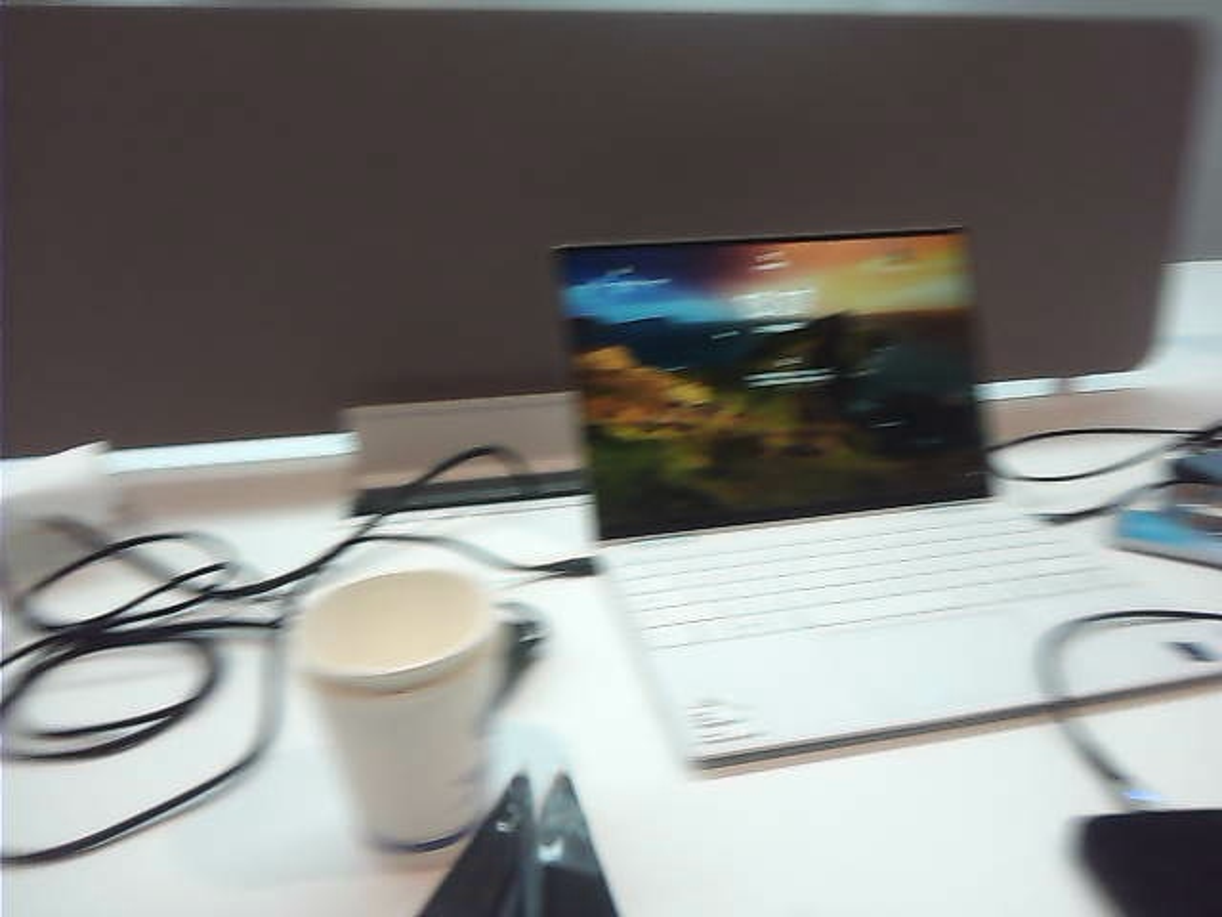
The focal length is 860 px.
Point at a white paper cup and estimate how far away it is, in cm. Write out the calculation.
Position in the image: (392, 644)
Edges: (375, 575), (461, 834)
Span in the image = √((461 − 375)² + (834 − 575)²) = 273 px
Physical span ≈ 10.2 cm
Depth = focal length × physical span ÷ span in the image = 860 × 10.2 ÷ 273 = 32.1 cm
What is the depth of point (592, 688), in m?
0.43
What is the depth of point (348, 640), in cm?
32.8
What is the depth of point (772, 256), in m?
0.59
